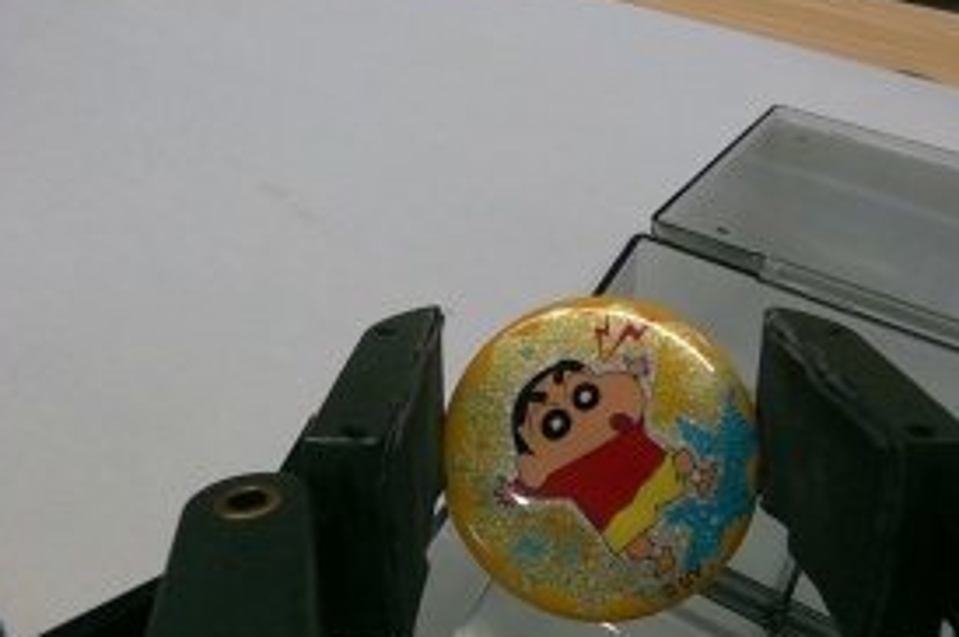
Could you tell me whether the small round yellow badge @ (600,456) would fit into a gap 2 inches wide?
A) Yes
B) No
Answer:
A
